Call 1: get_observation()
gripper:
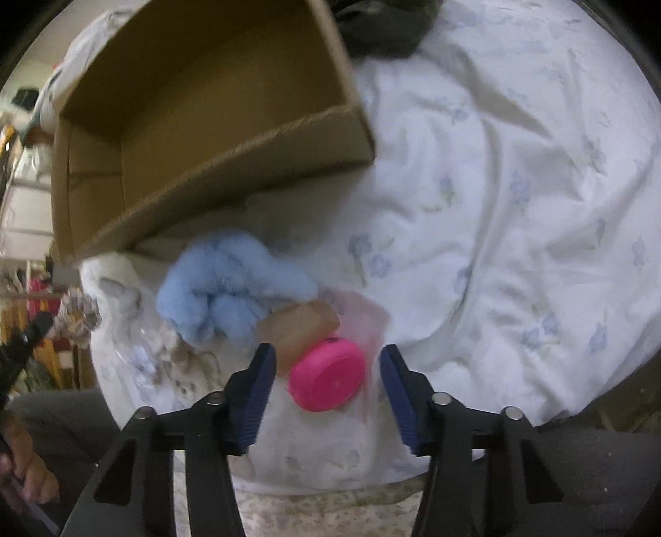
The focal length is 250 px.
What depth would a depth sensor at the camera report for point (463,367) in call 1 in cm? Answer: 13.4
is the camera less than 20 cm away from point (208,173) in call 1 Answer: Yes.
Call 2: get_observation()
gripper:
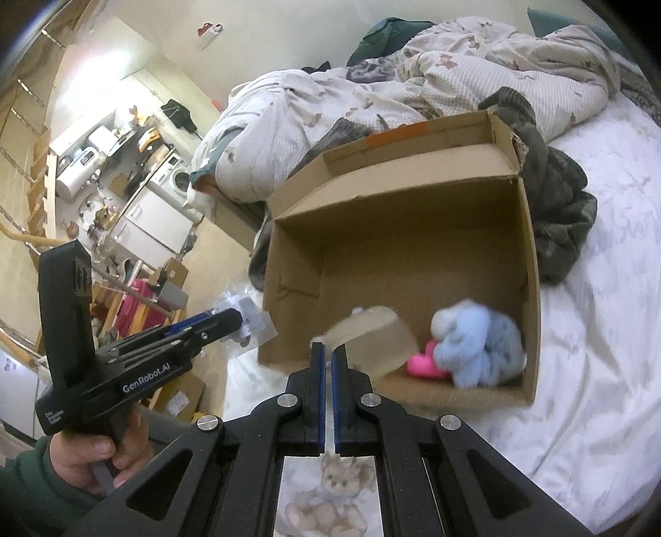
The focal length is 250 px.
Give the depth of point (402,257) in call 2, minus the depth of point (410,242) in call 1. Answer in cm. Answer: 17.0
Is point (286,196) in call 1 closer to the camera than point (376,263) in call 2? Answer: Yes.
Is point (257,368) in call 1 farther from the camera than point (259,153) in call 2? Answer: No.
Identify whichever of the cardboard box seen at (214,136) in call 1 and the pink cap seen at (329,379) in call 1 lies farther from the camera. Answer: cardboard box
